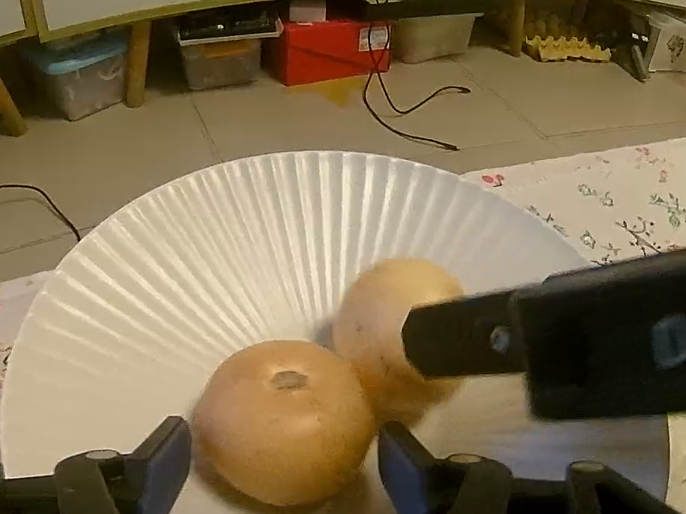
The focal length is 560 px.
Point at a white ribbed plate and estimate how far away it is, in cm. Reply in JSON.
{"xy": [236, 255], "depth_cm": 21.5}
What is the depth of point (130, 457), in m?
0.110
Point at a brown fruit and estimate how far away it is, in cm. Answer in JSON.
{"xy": [282, 418], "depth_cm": 14.6}
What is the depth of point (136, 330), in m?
0.188
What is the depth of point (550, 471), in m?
0.157
